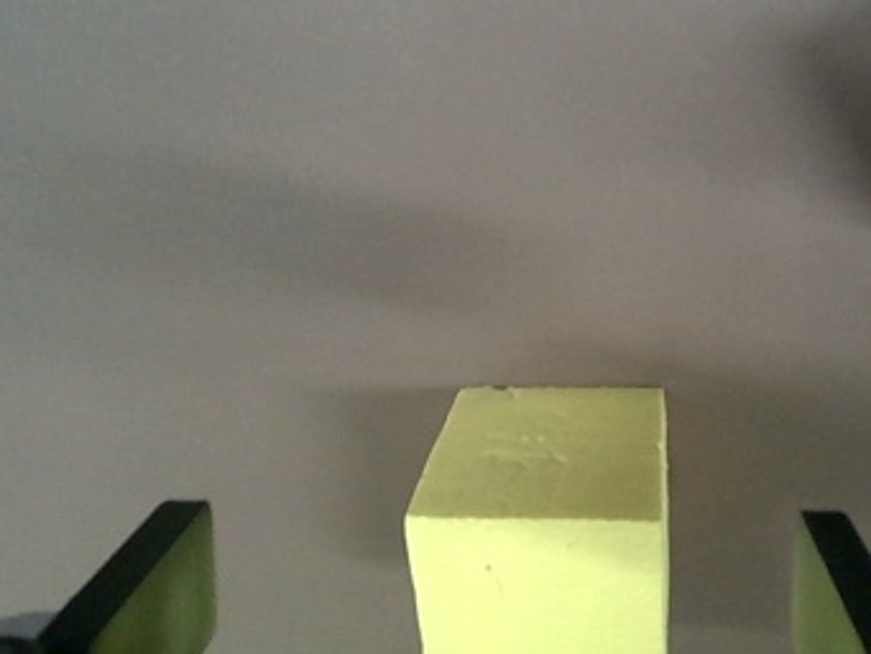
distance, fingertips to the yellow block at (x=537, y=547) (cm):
6.4
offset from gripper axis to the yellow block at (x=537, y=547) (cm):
0.3 right, 2.5 down
